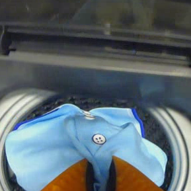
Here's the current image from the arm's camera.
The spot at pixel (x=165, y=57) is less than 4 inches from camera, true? Nope
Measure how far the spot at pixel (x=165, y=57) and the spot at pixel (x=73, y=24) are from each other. 4.3 inches
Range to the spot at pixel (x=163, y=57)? 8.9 inches
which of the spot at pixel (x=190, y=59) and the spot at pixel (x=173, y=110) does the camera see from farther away The spot at pixel (x=173, y=110)
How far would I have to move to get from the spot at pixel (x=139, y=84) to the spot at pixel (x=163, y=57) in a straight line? 1.7 inches
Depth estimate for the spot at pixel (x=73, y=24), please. 8.7 inches
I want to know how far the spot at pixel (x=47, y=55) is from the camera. 8.8 inches
